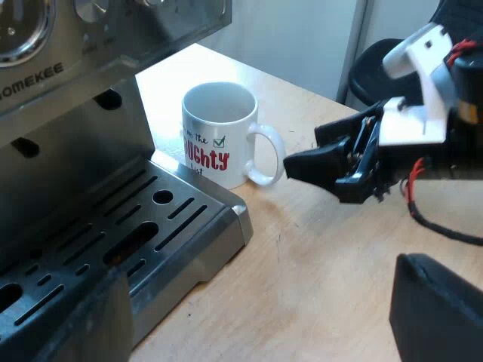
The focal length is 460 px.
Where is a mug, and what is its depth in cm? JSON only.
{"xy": [219, 136], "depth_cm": 46.2}
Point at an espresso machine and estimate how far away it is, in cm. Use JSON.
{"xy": [69, 150], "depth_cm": 38.5}
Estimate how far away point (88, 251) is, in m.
0.379
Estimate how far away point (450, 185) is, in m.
0.546
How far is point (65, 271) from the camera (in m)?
0.364
